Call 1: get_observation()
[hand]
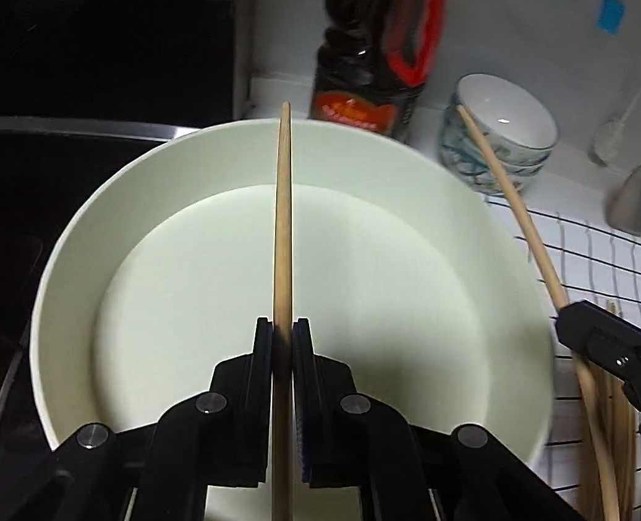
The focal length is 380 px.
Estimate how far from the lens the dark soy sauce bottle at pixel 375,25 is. About 249 millimeters.
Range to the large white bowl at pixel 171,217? About 264 millimeters.
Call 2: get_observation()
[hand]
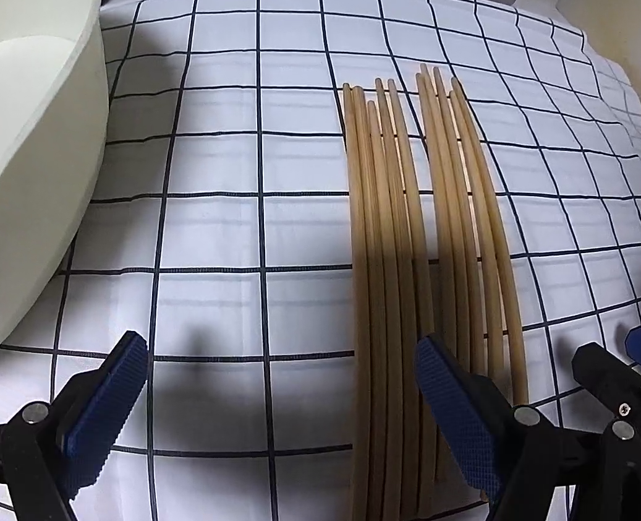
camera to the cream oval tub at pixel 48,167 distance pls About 102 millimeters.
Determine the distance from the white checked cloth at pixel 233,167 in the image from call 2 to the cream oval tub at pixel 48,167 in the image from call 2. About 96 millimeters.
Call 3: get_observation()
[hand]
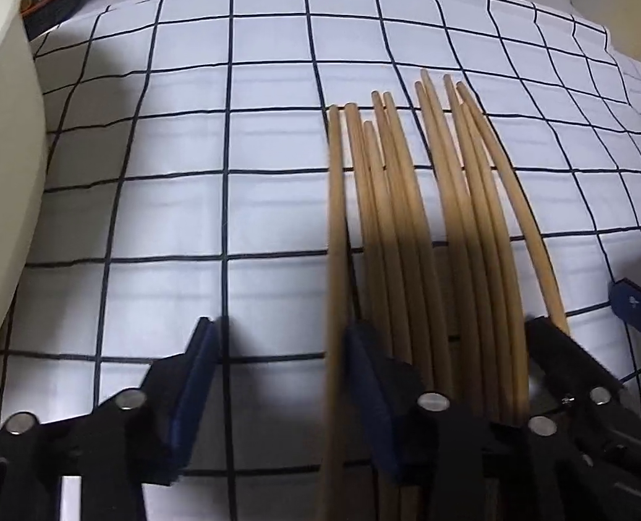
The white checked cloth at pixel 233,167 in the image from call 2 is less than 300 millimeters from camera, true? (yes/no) Yes.
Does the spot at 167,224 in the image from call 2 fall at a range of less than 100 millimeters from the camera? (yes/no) No.
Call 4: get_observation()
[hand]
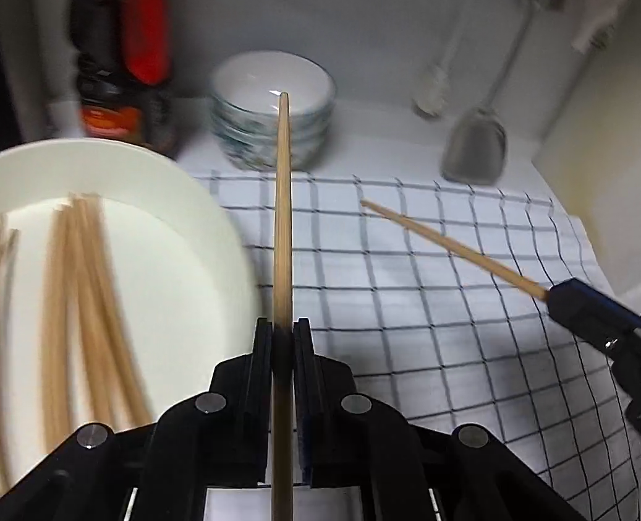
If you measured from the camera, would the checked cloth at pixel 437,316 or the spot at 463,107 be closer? The checked cloth at pixel 437,316.
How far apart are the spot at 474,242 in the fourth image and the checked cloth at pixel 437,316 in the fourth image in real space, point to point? About 116 millimeters.
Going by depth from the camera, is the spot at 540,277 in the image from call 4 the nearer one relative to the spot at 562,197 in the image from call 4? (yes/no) Yes.
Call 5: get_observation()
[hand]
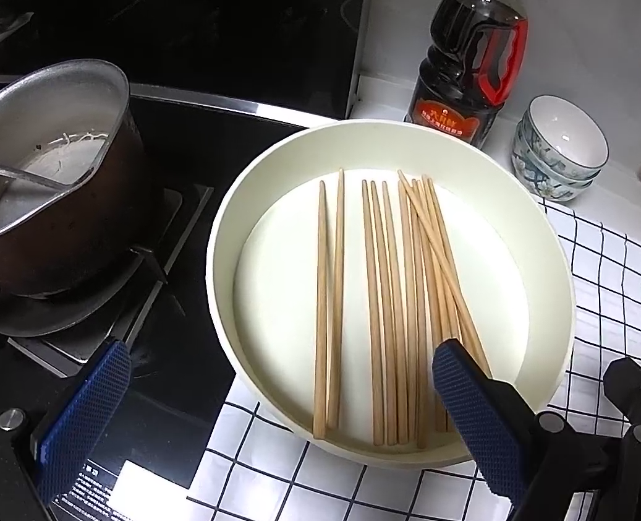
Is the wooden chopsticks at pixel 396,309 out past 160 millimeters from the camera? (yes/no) Yes.
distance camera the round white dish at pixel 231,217 About 280 millimeters.
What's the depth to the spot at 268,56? About 381 millimeters.
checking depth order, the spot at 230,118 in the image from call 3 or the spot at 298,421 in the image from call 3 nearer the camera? The spot at 298,421 in the image from call 3.
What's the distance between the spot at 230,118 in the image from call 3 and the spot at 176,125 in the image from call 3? About 26 millimeters.
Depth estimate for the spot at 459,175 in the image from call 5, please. About 355 millimeters.
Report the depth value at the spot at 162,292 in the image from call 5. About 313 millimeters.
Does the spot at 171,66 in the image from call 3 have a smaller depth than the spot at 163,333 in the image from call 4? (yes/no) Yes.
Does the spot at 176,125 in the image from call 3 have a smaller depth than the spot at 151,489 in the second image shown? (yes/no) No.
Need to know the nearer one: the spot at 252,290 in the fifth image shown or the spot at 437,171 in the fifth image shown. The spot at 252,290 in the fifth image shown.
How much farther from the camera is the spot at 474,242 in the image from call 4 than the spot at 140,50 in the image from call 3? 216 millimeters.
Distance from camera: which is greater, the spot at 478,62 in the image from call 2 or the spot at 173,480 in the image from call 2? The spot at 478,62 in the image from call 2.
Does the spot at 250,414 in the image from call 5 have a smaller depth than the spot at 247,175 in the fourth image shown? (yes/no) Yes.
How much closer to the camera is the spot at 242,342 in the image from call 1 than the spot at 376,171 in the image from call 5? 149 millimeters.
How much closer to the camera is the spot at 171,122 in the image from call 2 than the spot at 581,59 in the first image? 130 millimeters.
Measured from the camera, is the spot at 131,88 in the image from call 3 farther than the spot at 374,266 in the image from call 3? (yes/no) Yes.
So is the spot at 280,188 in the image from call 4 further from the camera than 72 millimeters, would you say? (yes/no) Yes.
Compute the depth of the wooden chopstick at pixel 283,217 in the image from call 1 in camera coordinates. About 158 millimeters.
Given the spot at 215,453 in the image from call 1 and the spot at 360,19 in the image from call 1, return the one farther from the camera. The spot at 360,19 in the image from call 1.
